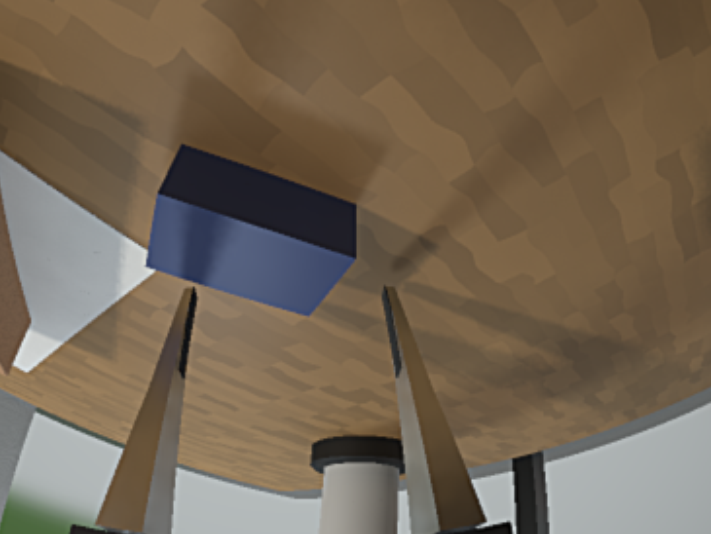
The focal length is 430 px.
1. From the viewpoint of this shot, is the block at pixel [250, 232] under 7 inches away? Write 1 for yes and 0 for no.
1
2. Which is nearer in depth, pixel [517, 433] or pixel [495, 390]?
Pixel [495, 390]
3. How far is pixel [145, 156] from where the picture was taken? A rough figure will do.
5 inches
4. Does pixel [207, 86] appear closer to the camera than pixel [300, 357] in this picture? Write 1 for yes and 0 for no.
1
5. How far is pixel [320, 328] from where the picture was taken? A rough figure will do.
8 inches
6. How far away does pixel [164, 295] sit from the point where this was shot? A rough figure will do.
7 inches
